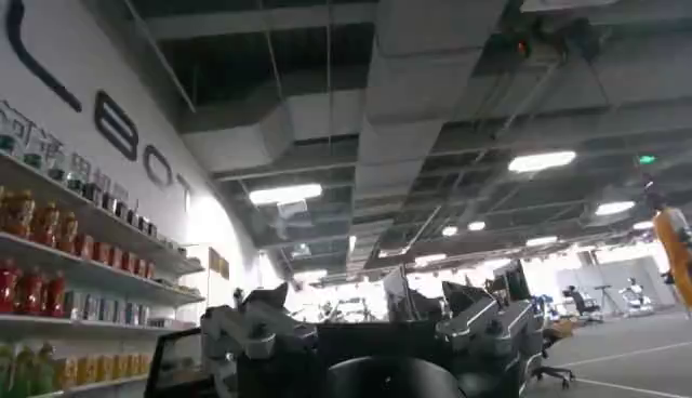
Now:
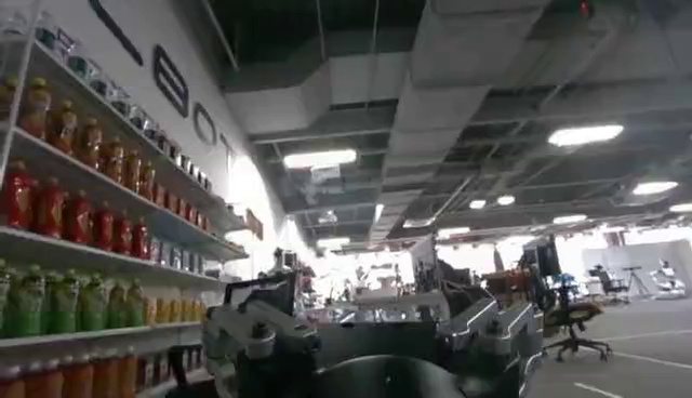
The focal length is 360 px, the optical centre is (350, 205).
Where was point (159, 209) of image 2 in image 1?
[82, 261]
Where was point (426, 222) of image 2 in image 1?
[401, 251]
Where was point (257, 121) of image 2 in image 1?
[220, 159]
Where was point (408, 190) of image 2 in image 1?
[379, 221]
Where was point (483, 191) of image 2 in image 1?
[454, 218]
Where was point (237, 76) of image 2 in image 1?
[194, 116]
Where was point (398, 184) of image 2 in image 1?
[368, 215]
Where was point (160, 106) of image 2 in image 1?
[102, 151]
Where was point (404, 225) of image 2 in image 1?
[380, 255]
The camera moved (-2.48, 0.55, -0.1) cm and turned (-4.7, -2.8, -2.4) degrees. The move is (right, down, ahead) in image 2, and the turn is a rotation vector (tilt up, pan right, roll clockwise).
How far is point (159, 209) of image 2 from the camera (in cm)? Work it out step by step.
In image 1: (82, 261)
Lens distortion: small
Corrected for the turn = (82, 261) rotated by (4.7, 2.8, 2.4) degrees = (109, 219)
Shift in x = 109 - 159 = -50 px
Pixels from centre = 109 - 350 = -241 px
Depth = (focal length × move right - pixels from centre × move ahead) / shift = (360 × (-2.48) - (-241) × (-0.1)) / (-50) = (-892.8 - 24.1) / (-50) = -916.9 / (-50) = 18.3 cm
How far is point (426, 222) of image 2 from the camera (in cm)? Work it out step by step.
In image 1: (401, 251)
Lens distortion: small
Corrected for the turn = (401, 251) rotated by (4.7, 2.8, 2.4) degrees = (417, 224)
Shift in x = 417 - 426 = -9 px, too small to triangulate
Depth by eye ≈ 77.9 cm
